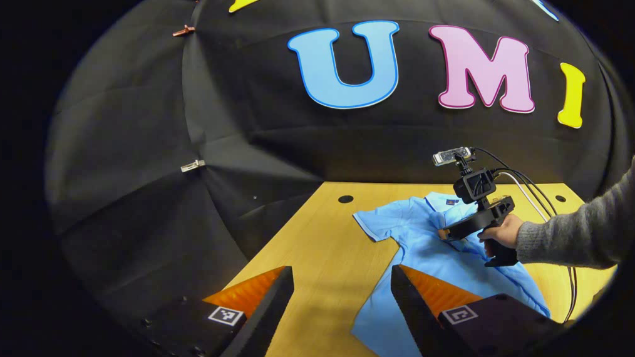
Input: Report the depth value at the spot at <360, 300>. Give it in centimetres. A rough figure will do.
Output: around 28 centimetres
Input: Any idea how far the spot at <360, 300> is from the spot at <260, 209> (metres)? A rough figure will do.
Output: around 0.61 metres
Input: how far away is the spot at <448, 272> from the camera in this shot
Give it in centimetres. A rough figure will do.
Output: around 27 centimetres
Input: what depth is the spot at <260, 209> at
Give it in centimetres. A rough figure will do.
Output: around 80 centimetres
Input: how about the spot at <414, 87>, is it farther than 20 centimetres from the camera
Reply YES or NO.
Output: YES
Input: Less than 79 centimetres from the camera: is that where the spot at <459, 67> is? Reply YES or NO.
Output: YES
